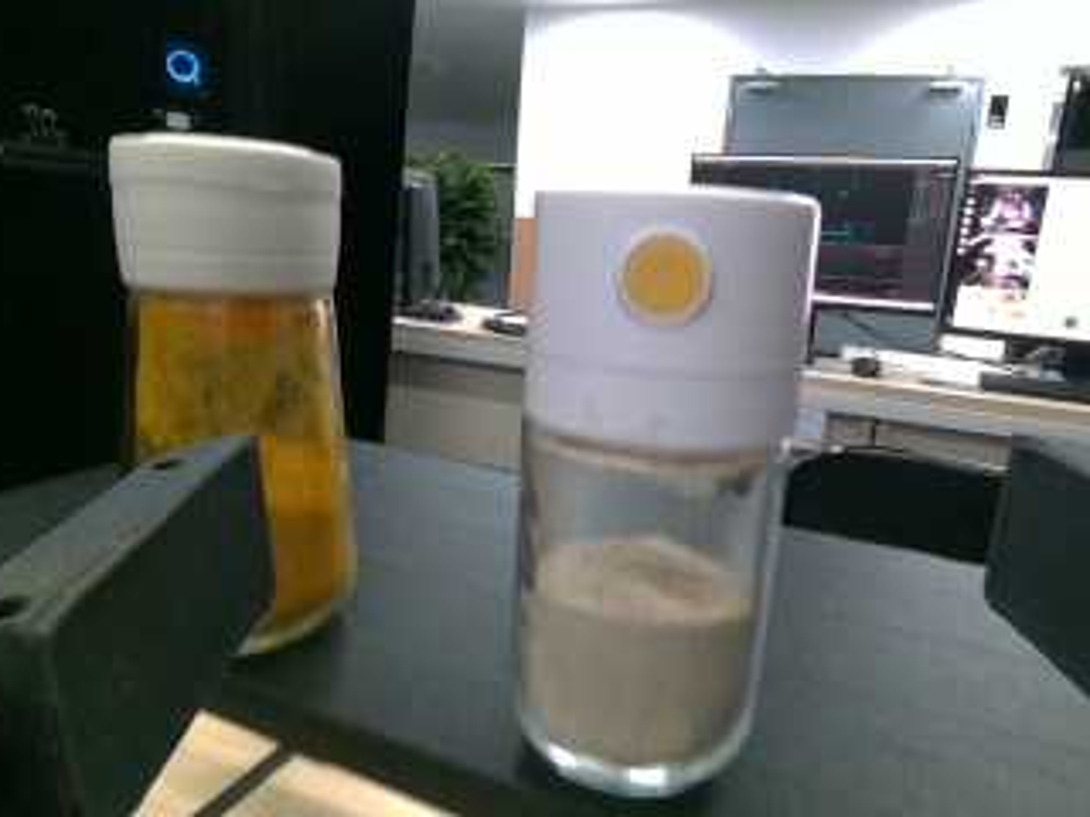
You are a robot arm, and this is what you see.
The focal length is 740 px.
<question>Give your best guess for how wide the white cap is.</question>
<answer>About 0.041 m.</answer>
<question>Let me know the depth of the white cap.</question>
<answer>About 0.198 m.</answer>
